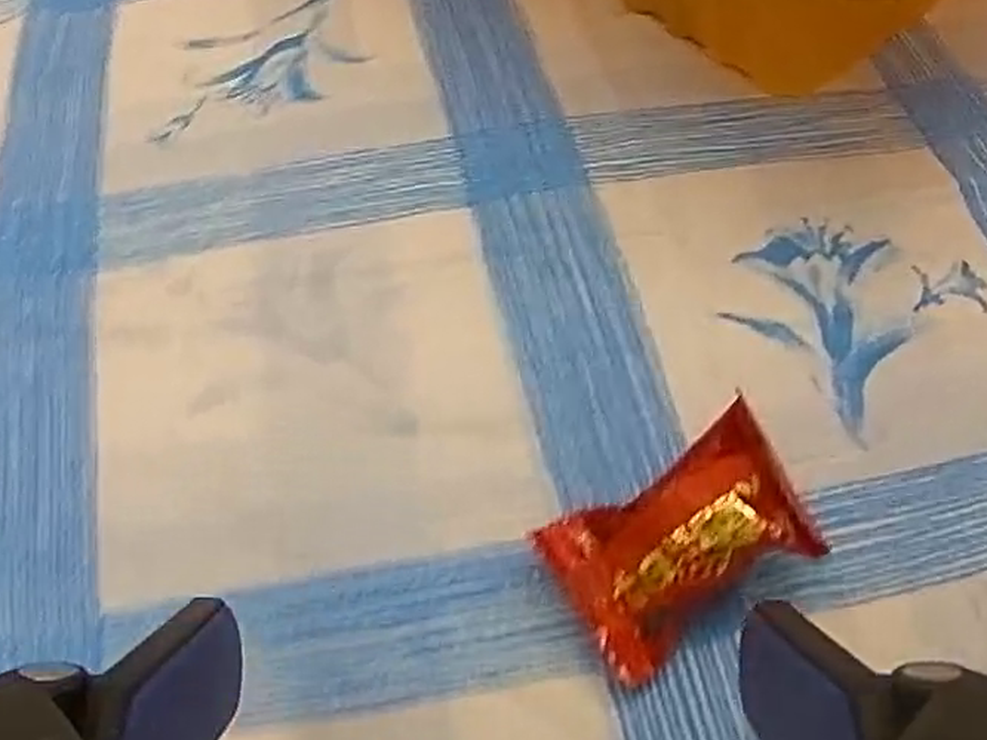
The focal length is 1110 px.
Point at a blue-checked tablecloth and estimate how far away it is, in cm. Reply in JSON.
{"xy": [49, 243], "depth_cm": 25.2}
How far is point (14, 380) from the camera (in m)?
0.229
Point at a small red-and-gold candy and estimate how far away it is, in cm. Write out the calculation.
Position in the image: (679, 547)
Opposite edges: (576, 617), (786, 478)
Size in pixels = √((786 - 576)² + (617 - 478)²) = 252 px
True size ≈ 4.5 cm
Depth = focal length · true size / size in pixels = 1110 · 4.5 / 252 = 19.8 cm
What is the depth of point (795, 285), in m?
0.242
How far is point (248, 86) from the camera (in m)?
0.284
